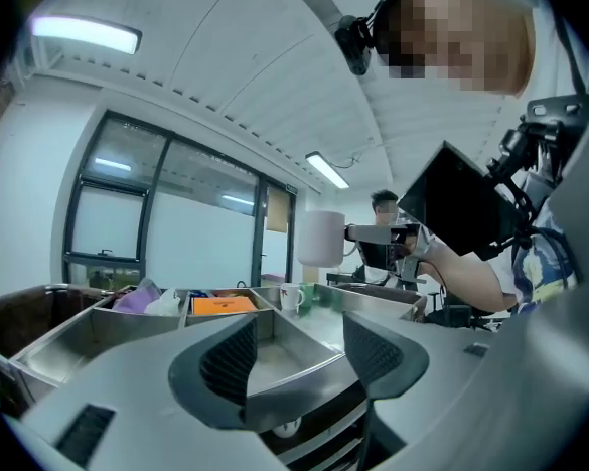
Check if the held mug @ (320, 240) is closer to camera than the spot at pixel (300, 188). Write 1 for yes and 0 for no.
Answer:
1
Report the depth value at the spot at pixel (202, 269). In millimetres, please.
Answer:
That's 1950 mm.
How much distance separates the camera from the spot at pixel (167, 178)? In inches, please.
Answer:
That's 62.2 in.
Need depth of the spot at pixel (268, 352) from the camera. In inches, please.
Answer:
Close to 11.3 in.
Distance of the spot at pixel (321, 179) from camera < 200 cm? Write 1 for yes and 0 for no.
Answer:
0
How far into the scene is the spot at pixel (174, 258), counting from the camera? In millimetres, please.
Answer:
Maybe 1661 mm.
